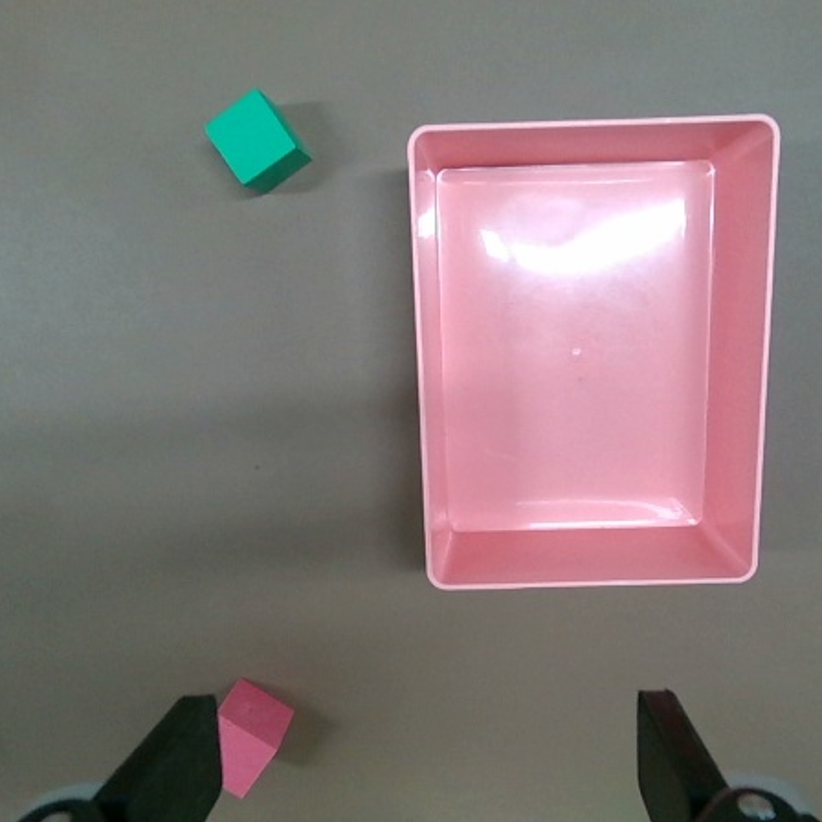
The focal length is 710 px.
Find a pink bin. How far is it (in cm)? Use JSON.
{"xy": [595, 255], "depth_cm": 56.5}
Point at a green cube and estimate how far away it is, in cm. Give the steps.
Position in the image: (254, 138)
Endpoints: (228, 163), (285, 123)
Apparent size = √((285 − 228)² + (163 − 123)²) = 70 px
Physical size ≈ 5.0 cm
Depth = focal length × physical size ÷ apparent size = 710 × 5.0 ÷ 70 = 50.7 cm
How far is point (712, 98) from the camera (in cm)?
53.8
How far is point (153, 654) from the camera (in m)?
0.644
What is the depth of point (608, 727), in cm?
65.3
